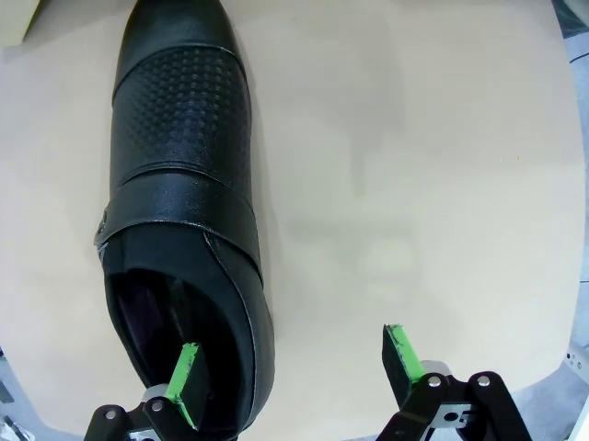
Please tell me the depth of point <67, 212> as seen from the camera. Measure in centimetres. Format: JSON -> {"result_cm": 21.7}
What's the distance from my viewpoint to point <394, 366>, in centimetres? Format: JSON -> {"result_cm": 11.5}
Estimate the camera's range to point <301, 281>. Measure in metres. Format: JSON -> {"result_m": 0.223}
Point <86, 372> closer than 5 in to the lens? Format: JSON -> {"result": false}
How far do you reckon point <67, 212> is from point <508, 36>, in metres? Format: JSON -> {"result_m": 0.356}
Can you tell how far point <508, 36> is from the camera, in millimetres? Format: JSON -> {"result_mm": 182}
